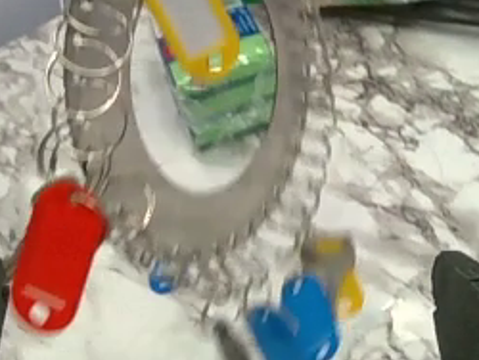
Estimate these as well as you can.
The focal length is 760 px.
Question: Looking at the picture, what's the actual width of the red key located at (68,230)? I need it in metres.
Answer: approximately 0.021 metres

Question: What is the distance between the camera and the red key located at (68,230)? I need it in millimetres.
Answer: approximately 227 millimetres

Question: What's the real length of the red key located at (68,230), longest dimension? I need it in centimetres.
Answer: approximately 4.9 centimetres

